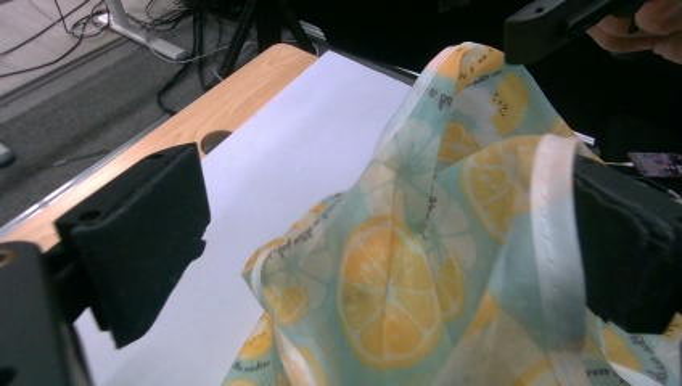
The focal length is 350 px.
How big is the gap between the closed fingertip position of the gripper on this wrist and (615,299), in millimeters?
68

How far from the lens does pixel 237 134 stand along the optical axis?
44.2 cm

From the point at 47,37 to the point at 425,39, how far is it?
1581 mm

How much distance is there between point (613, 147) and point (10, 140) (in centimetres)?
180.9

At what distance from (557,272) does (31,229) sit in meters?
0.470

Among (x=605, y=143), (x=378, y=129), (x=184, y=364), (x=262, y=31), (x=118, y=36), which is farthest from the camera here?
(x=118, y=36)

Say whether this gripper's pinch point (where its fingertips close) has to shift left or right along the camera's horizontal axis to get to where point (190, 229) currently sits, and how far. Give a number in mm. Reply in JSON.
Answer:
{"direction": "left", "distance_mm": 39}

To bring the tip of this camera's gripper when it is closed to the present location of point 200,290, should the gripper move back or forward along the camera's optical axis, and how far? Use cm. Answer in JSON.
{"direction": "forward", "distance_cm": 21.2}

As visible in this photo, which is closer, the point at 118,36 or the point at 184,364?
the point at 184,364

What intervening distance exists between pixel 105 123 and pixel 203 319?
4.115 ft

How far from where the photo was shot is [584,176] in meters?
0.065

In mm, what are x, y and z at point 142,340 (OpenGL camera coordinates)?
(-167, -124, -292)

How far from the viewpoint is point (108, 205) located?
60 millimetres

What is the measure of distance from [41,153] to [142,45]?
67.7 centimetres

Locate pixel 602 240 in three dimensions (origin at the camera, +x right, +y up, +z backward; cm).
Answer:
(4.5, -0.8, -6.0)

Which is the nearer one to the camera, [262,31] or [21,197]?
[21,197]

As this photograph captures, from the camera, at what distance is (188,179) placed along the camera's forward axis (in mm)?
78

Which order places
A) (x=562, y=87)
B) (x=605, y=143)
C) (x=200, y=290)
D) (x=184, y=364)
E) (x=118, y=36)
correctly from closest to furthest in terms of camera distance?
(x=184, y=364) → (x=200, y=290) → (x=605, y=143) → (x=562, y=87) → (x=118, y=36)

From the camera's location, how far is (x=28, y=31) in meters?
1.467

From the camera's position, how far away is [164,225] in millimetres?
71

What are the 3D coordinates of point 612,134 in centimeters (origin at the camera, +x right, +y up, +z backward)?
(69.7, 15.2, -89.1)

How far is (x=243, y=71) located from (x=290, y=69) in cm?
7.3

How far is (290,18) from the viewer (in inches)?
54.26

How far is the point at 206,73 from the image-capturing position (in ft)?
4.819

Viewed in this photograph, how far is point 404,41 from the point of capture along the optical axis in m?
1.285

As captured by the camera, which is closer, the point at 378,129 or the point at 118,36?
the point at 378,129

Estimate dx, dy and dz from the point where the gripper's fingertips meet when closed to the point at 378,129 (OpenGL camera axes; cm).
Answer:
(4.7, 8.2, -36.9)
